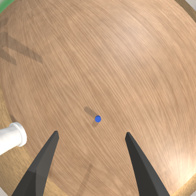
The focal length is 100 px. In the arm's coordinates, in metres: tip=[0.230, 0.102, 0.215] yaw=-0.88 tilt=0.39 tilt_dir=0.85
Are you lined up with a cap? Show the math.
Cap: at (98, 119)
Where the gripper would land: (95, 119)
Error right in the image: about 0.007 m
Error up in the image: about 0.006 m
Image right, in the arm's axes = (cos(yaw), sin(yaw)) = (cos(-0.88), sin(-0.88)) = (0.637, -0.771)
Image up, in the arm's axes = (-sin(yaw), cos(yaw)) = (0.771, 0.637)
Move = error right * image right + error up * image up = 0.007 * (0.637, -0.771) + 0.006 * (0.771, 0.637) = (0.009, -0.002) m
Target = tip + move = (0.230, 0.102) + (0.009, -0.002) = (0.239, 0.100) m
Length of the move = sqrt(0.009^2 + (-0.002)^2) = 0.009 m
Lined up (within 0.02 m)? 0.009 < 0.02, so yes
